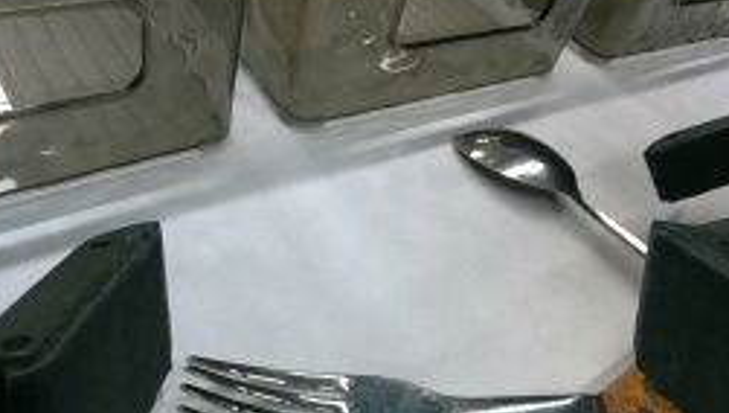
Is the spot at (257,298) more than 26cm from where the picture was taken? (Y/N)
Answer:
N
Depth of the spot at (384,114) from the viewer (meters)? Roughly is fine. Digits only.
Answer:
0.26
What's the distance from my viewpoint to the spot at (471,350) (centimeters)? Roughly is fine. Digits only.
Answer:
19
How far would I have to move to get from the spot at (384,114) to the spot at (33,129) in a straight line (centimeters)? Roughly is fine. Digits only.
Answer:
13
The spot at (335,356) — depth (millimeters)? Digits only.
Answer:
175
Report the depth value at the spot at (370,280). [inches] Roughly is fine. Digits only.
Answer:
8
